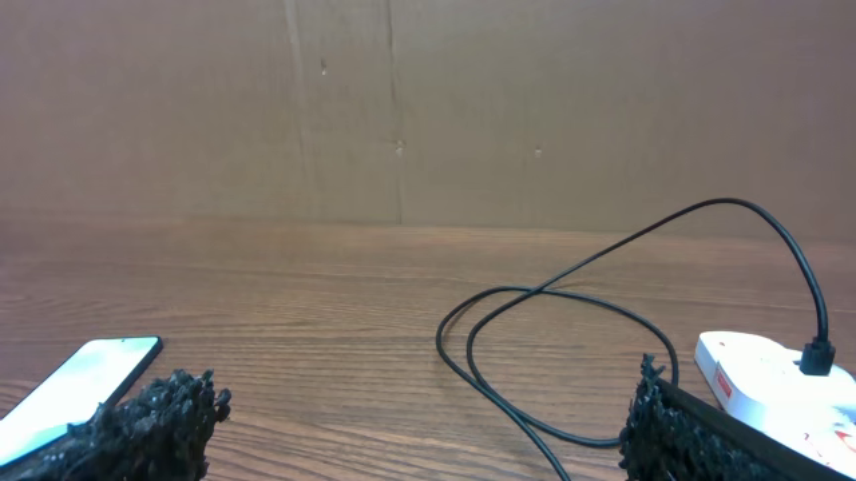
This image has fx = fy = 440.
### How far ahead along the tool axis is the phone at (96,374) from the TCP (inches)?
Roughly 8.5 inches ahead of the tips.

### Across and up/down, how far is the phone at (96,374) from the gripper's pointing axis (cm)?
Move the gripper 28.5 centimetres left and 19.1 centimetres down.

